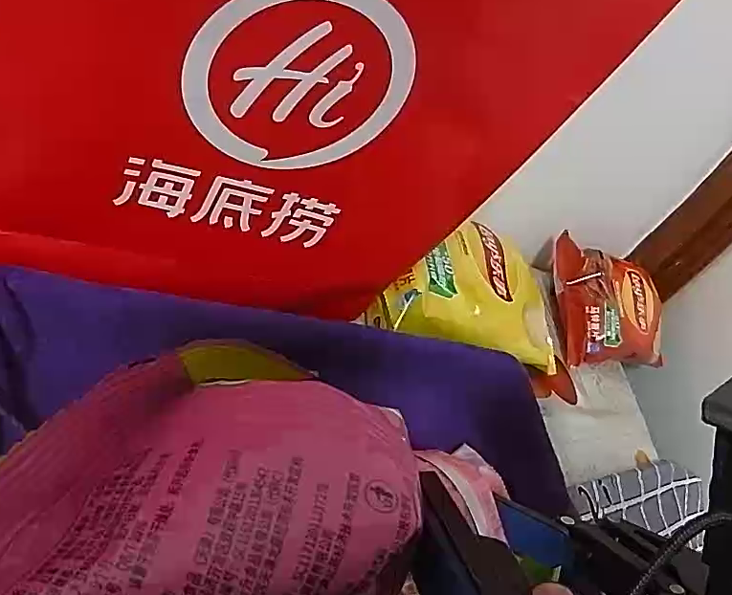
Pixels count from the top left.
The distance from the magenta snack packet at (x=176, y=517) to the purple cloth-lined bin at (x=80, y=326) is 19.2 cm.
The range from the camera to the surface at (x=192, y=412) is 9.1 cm.
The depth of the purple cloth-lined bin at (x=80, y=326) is 23.7 cm.
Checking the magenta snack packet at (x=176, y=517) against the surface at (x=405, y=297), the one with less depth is the magenta snack packet at (x=176, y=517).
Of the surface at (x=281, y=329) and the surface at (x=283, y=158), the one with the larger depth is the surface at (x=281, y=329).
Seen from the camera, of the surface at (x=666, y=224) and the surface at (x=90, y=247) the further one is the surface at (x=666, y=224).
